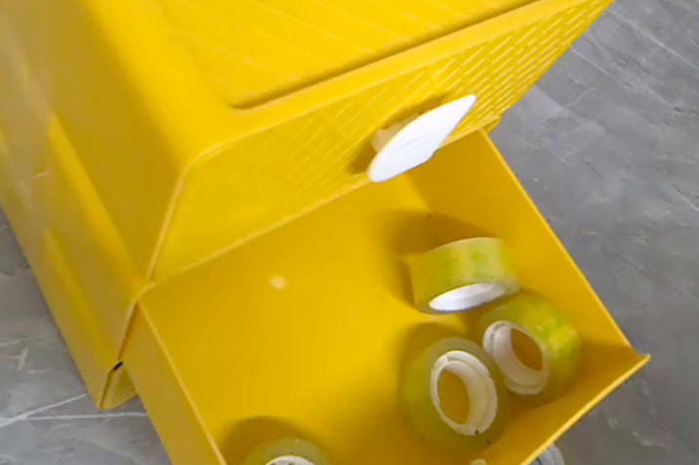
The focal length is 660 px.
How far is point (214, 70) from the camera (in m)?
0.166
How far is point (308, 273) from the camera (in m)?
0.317
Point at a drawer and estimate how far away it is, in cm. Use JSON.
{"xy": [267, 342], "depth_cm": 29.6}
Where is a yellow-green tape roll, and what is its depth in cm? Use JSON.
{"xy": [463, 273], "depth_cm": 30.2}
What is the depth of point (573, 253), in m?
0.491
